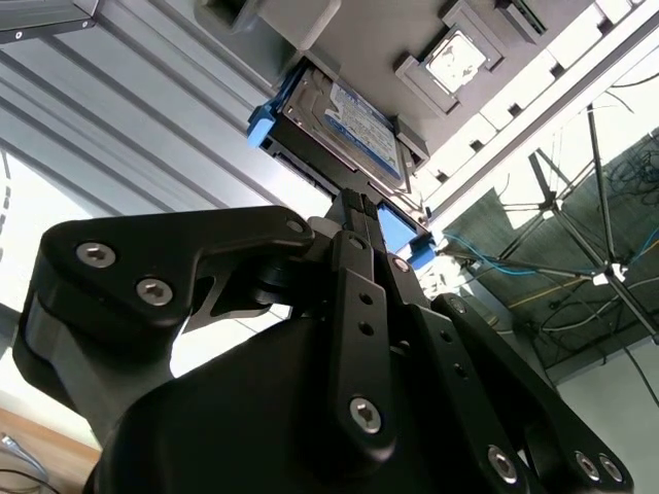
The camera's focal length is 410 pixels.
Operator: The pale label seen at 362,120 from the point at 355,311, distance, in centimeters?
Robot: That's roughly 21.0 cm.
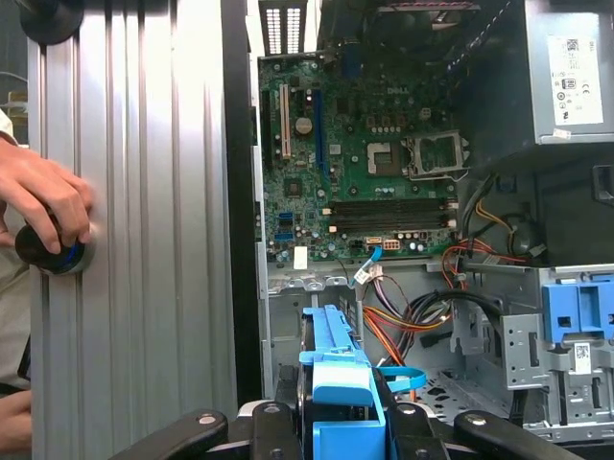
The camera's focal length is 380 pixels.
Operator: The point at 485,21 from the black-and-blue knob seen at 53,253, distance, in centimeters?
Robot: That's roughly 50.5 cm.
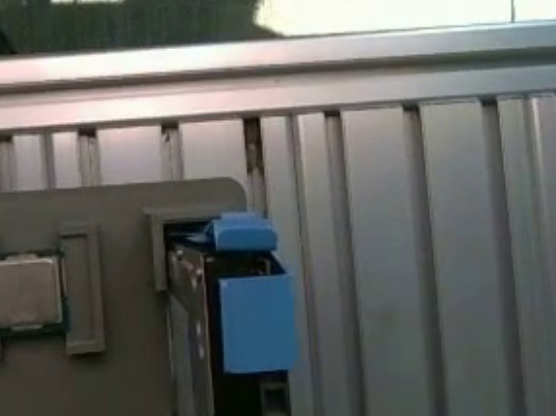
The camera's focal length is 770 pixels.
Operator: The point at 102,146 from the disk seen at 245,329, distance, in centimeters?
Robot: That's roughly 17.9 cm.
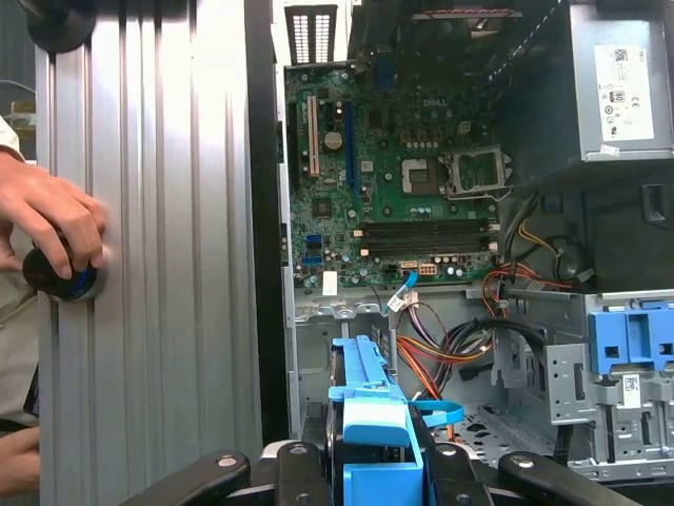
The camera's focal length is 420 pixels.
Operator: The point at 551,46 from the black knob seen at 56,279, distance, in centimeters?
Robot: That's roughly 51.5 cm.
